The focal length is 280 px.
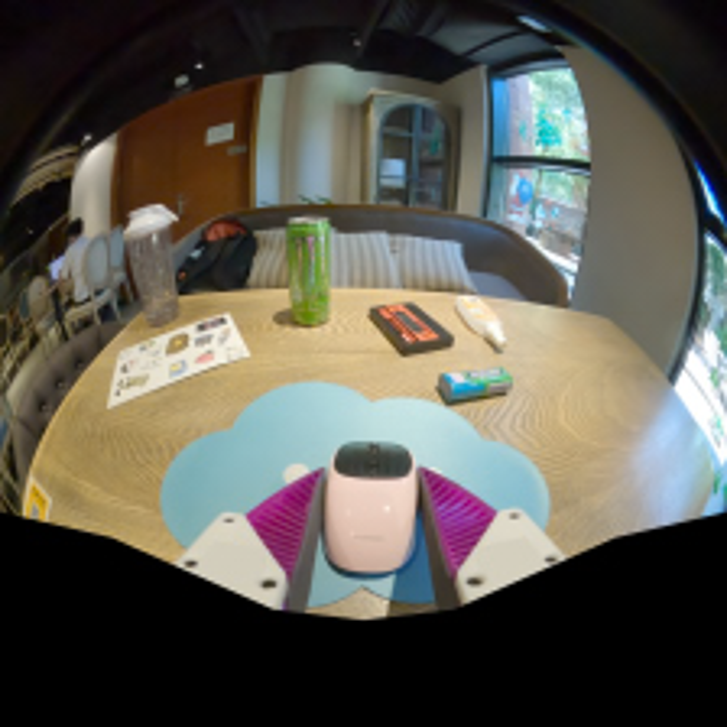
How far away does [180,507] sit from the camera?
164 mm

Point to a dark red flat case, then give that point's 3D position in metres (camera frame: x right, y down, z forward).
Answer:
(410, 326), at (0.065, -0.051, 0.391)

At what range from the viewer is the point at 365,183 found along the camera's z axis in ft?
7.013

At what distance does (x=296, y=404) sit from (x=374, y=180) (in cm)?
236.4

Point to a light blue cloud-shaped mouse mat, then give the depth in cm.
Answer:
[309,436], 24.1 cm

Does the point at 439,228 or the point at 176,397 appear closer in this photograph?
the point at 176,397

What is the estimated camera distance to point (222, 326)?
40.3cm

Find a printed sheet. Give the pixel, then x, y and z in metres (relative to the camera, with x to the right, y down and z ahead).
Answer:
[180,352], at (-0.261, -0.015, 0.342)

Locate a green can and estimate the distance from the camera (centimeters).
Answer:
[309,271], 36.3 centimeters

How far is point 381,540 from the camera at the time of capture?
0.124 meters

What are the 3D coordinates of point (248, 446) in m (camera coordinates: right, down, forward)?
(-0.101, 0.072, 0.225)

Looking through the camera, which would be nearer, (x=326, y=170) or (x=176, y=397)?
(x=176, y=397)

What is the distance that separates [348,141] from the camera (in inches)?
82.67

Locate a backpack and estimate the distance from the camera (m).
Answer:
(215, 254), 1.111 m

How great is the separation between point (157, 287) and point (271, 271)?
813mm

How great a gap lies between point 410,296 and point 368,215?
3.249ft

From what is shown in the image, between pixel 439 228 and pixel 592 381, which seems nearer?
pixel 592 381

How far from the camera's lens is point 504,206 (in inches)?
71.40

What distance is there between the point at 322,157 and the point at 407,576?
9.463 ft

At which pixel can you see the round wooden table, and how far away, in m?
(585, 407), 0.277 m

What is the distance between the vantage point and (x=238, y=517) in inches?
3.66

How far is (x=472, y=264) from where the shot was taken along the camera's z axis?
4.497 ft

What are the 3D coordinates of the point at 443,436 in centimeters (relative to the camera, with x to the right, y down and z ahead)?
(7.1, 6.7, 24.5)
